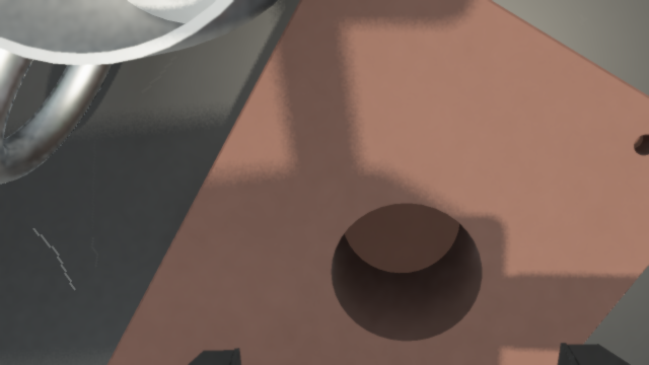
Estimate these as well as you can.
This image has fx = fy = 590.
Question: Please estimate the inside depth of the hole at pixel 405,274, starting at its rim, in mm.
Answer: 38 mm.

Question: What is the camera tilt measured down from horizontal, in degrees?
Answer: 73 degrees.

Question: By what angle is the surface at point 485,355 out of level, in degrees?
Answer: 0 degrees.

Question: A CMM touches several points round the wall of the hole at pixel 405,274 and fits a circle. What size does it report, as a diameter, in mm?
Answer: 33 mm.

